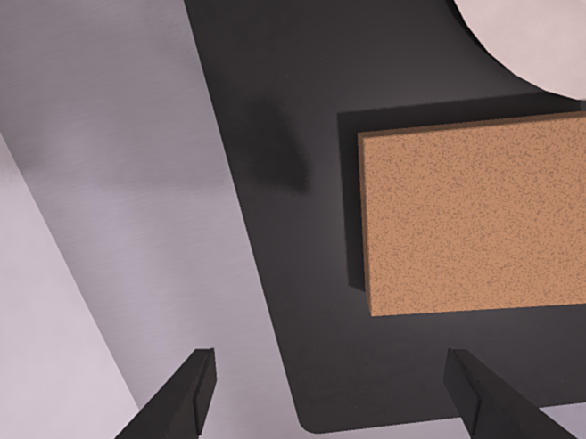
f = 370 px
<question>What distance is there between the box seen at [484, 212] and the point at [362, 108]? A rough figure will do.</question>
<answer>4 inches</answer>
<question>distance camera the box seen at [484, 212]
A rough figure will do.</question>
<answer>9 inches</answer>
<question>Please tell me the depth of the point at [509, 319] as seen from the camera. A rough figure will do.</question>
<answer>12 inches</answer>
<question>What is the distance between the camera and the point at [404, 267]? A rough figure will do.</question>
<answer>10 inches</answer>
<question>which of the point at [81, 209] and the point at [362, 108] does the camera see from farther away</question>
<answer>the point at [81, 209]</answer>
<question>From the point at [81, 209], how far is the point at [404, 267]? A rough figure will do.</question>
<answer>10 inches</answer>
